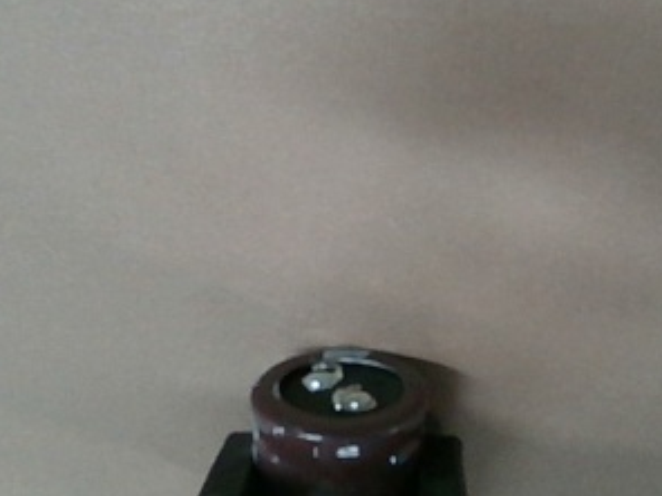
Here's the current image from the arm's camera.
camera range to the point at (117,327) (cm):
17.5
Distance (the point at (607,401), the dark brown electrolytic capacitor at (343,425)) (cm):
4.8
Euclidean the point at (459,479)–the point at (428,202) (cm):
4.6
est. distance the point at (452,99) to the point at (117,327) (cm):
8.1
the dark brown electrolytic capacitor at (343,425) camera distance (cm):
14.0
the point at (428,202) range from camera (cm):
14.9
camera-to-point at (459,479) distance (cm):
14.4
